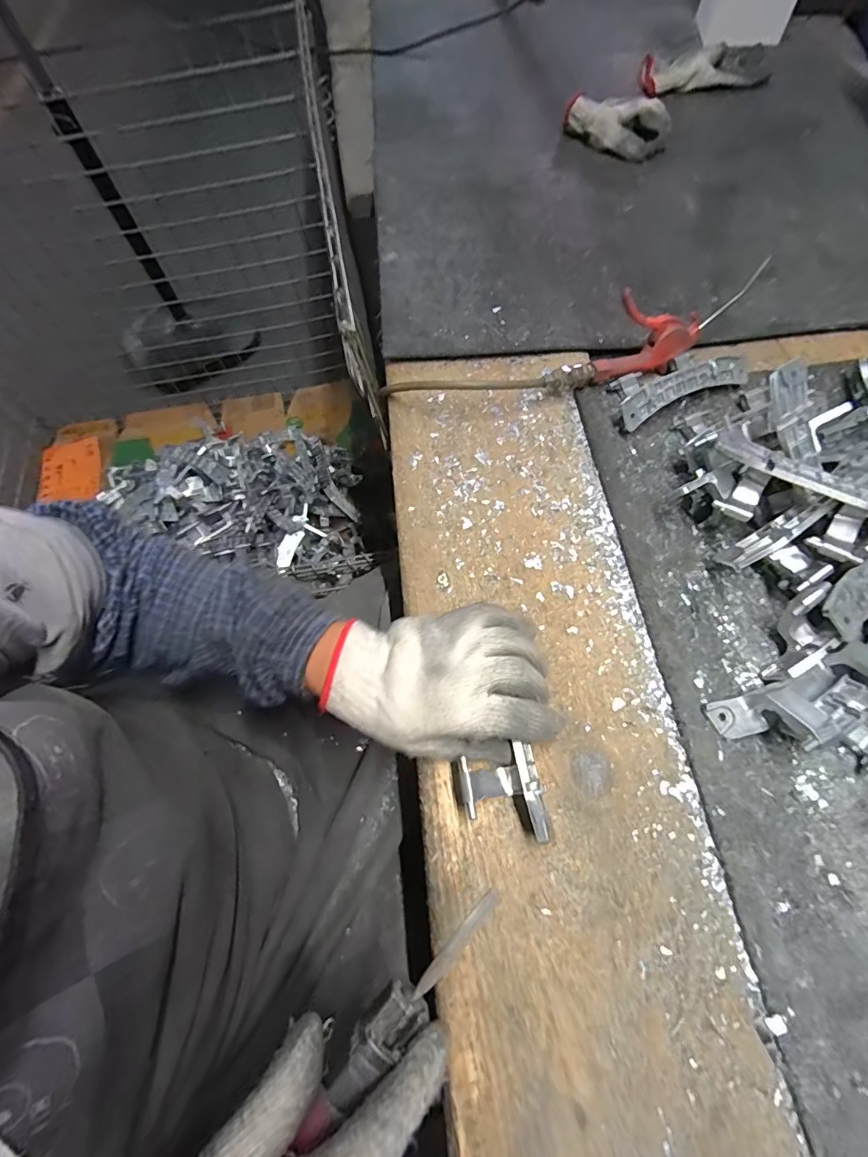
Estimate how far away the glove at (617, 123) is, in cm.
71.8
